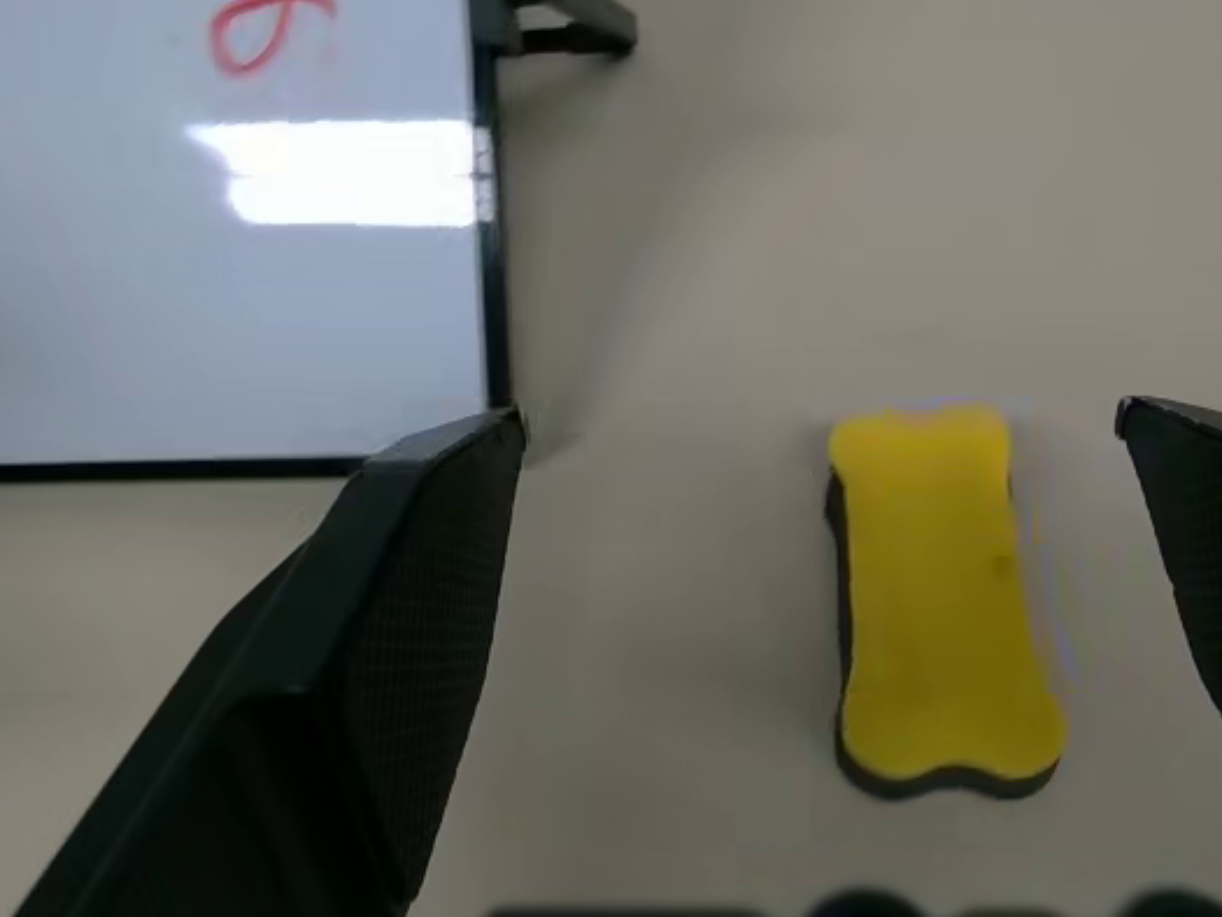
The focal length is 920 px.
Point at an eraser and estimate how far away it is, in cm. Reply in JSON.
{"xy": [939, 596], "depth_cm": 17.3}
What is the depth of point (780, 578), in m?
0.19
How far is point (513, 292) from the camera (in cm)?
22.6
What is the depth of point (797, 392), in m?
0.21
